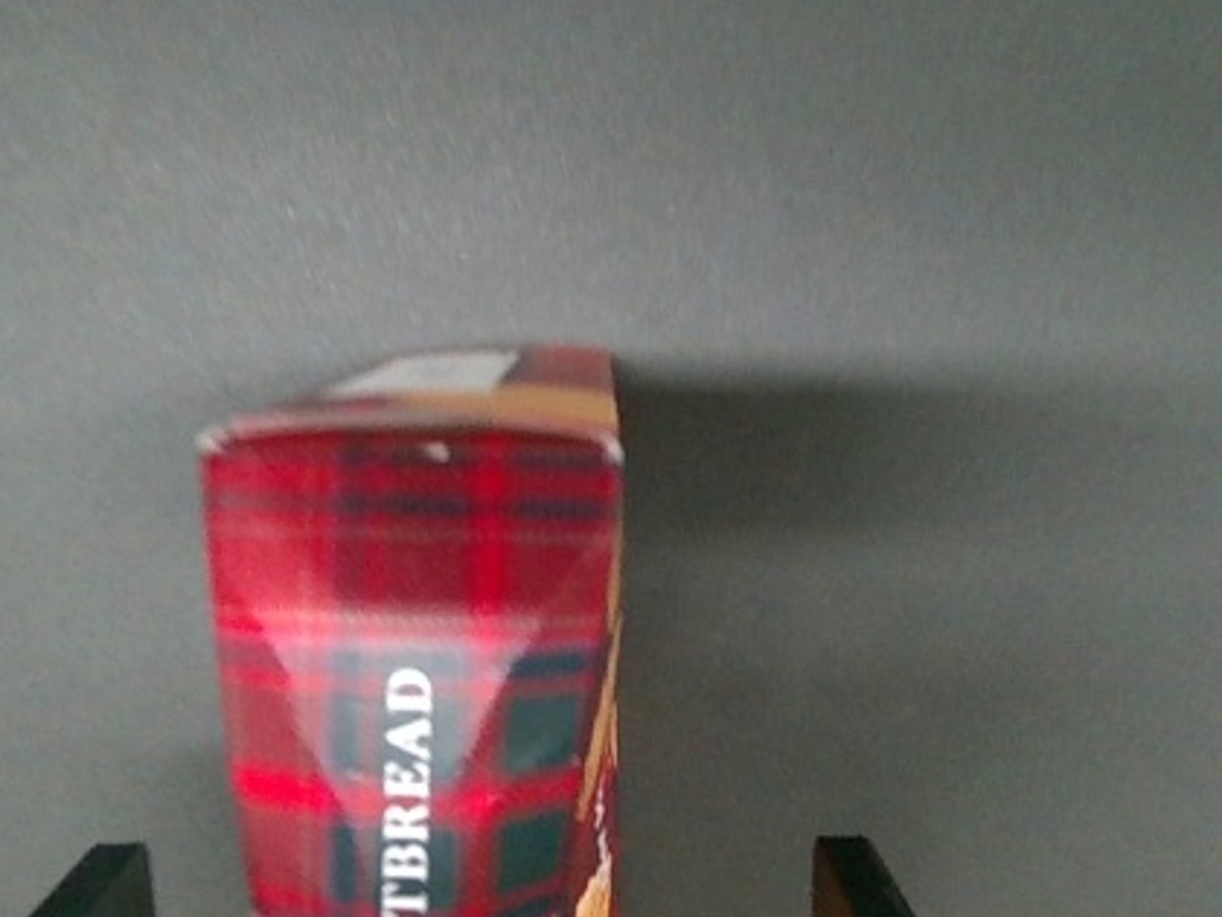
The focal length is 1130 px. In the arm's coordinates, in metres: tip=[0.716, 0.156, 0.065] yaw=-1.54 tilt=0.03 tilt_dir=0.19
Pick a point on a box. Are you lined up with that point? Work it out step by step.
Box: at (420, 740)
Where the gripper would land: (474, 851)
Offset right in the image ≈ -0.001 m
Offset up in the image ≈ 0.034 m
Image right, in the arm's axes = (cos(yaw), sin(yaw)) = (cos(-1.54), sin(-1.54)) = (0.031, -1.000)
Image up, in the arm's axes = (-sin(yaw), cos(yaw)) = (1.000, 0.031)
Move = offset right * image right + offset up * image up = -0.001 * (0.031, -1.000) + 0.034 * (1.000, 0.031) = (0.034, 0.002) m
Goal = tip + move = (0.716, 0.156) + (0.034, 0.002) = (0.750, 0.158) m
Distance to move = sqrt(0.034^2 + 0.002^2) = 0.034 m
Lined up (within 0.02 m)? 0.034 >= 0.02, so no
